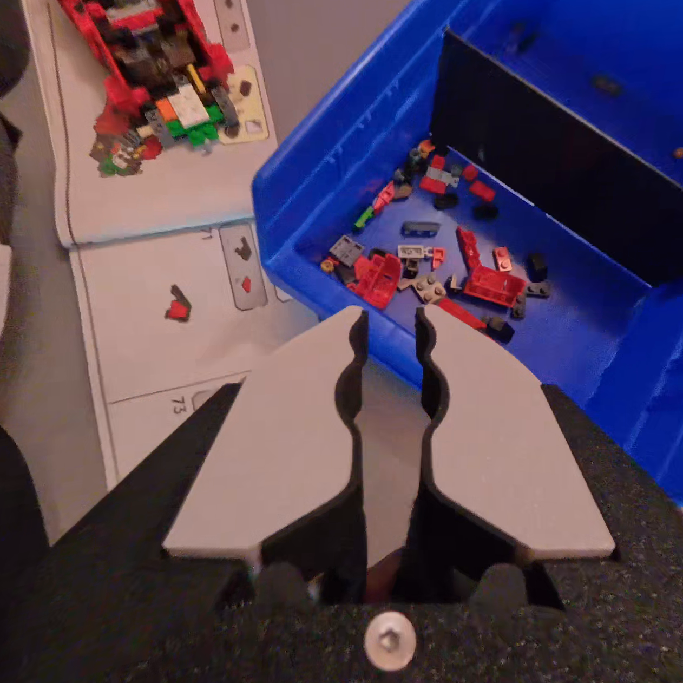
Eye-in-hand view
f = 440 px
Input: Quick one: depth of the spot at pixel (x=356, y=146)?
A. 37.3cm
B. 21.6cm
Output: B
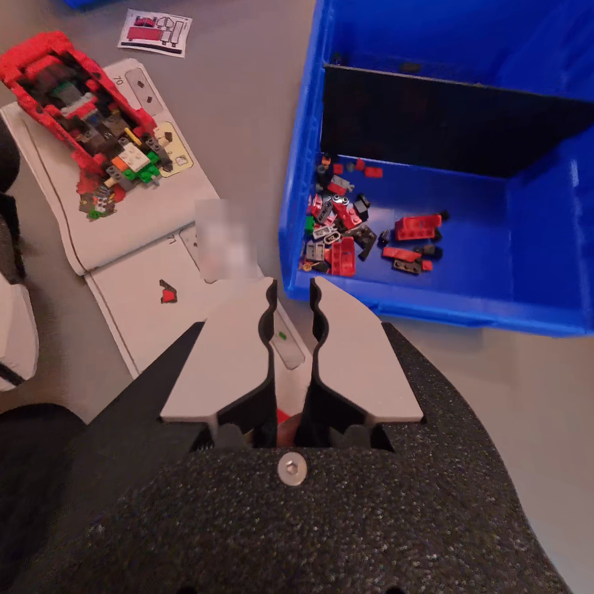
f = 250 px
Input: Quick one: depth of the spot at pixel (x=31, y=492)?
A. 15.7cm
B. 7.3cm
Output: A
